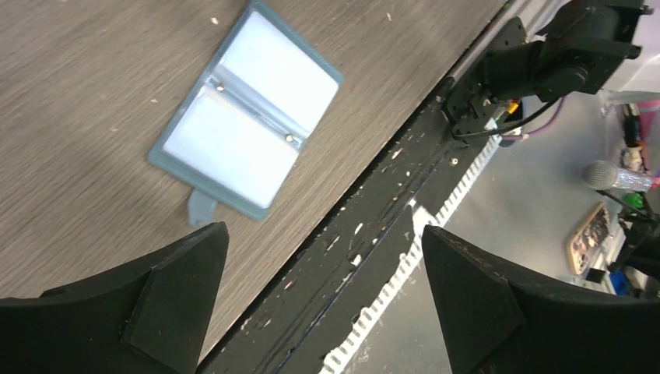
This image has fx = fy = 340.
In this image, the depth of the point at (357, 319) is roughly 35.5 centimeters.
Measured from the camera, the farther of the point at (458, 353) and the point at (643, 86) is the point at (643, 86).
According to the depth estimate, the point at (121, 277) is 8.3 centimeters from the camera.
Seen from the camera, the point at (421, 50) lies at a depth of 38.5 centimeters.
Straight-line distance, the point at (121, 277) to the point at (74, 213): 19.0 centimeters.
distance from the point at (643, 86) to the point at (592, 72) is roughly 4.8 centimeters
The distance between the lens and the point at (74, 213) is 22.7 centimeters.
